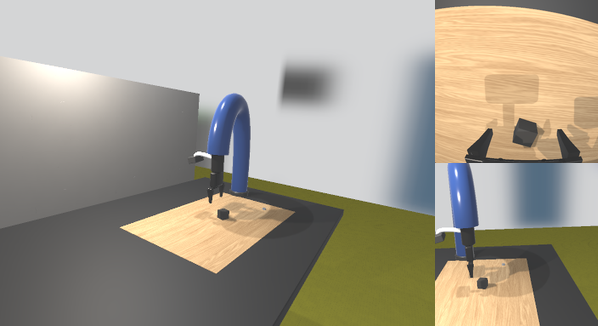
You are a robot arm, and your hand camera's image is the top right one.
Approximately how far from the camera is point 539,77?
18.6 centimetres

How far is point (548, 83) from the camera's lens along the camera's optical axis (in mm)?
187

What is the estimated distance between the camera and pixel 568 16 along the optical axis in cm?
16.0

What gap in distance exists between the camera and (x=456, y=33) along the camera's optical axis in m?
0.177

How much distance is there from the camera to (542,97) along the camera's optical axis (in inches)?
7.60

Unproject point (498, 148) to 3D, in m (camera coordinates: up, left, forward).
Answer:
(-0.129, 0.037, 0.225)

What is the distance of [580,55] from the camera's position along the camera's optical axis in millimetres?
173

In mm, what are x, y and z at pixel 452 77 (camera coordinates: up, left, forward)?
(7, 107, 195)

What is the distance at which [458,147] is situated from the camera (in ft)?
0.766

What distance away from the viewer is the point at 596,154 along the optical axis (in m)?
0.220

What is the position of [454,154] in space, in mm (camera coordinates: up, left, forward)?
(-163, 146, 241)

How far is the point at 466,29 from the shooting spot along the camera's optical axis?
0.175m
